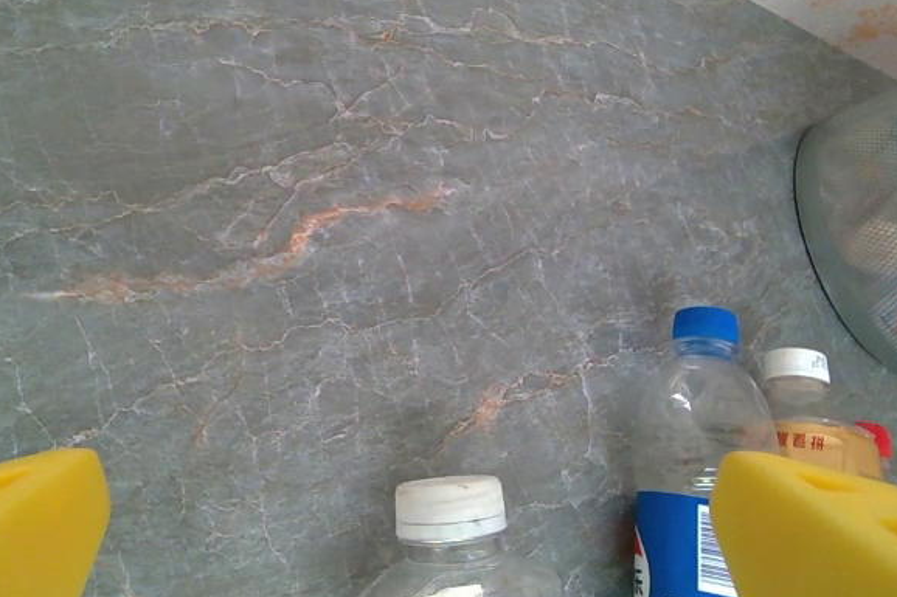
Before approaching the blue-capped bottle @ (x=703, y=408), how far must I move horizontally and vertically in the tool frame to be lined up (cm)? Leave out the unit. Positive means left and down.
[-13.4, 11.1]

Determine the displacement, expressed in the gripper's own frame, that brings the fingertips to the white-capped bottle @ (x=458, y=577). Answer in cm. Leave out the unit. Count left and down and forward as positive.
[-1.7, 11.4, 6.7]

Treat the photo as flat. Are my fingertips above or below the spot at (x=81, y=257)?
Below

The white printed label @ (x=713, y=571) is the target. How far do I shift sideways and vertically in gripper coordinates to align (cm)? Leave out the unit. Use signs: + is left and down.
[-12.4, 15.1]

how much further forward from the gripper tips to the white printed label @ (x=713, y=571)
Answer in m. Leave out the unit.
0.097

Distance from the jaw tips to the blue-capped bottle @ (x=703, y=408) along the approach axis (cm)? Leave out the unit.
15.0

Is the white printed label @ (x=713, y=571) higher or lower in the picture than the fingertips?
Lower

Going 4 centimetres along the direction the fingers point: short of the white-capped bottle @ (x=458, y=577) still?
Yep

